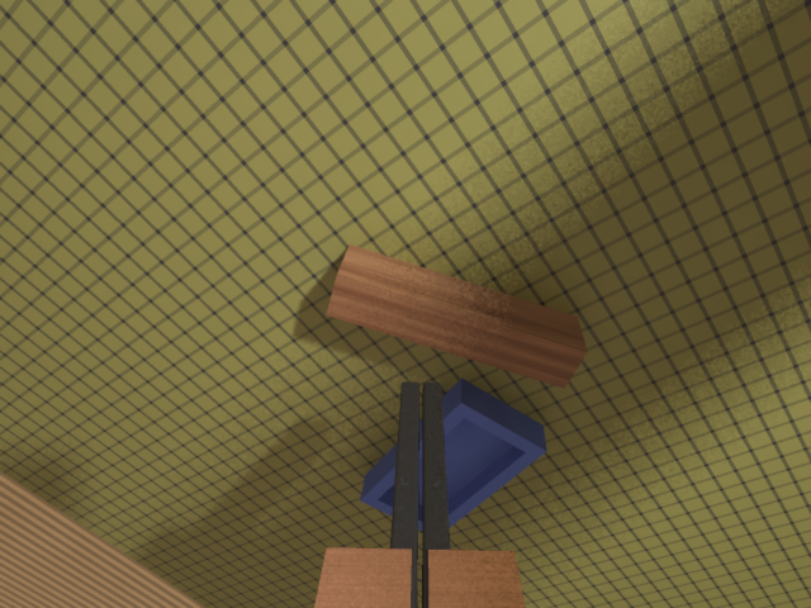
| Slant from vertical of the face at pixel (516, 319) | 0° |
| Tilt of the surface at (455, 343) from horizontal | 0° |
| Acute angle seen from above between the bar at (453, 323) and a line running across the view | 17° |
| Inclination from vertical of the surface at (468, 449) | 90° |
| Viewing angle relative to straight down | 34° |
